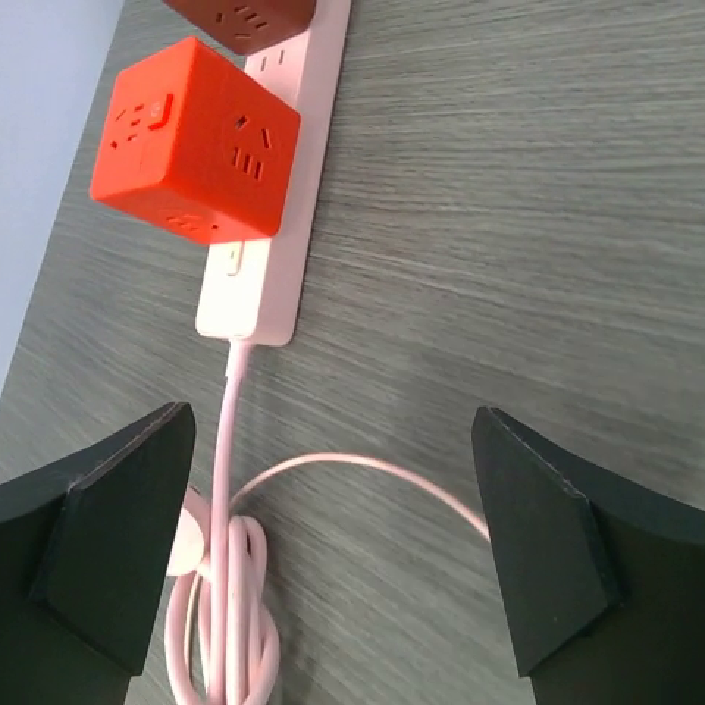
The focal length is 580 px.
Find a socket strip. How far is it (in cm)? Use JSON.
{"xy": [253, 282], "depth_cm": 25.6}
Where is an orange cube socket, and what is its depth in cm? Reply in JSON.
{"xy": [197, 138], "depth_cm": 21.5}
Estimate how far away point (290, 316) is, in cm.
26.7
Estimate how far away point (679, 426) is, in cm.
16.6
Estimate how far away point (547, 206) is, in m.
0.20
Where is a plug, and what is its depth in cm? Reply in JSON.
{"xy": [243, 25], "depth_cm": 26.3}
